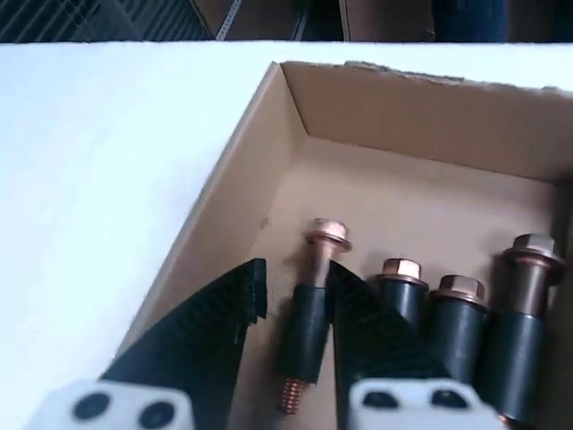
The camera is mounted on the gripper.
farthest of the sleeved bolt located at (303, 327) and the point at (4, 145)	The point at (4, 145).
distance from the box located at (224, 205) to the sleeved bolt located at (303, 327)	5.6 cm.
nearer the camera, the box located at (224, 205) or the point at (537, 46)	The box located at (224, 205).
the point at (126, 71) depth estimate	28.6 cm.
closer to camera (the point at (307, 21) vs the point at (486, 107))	The point at (486, 107).
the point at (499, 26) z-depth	63.5 cm.
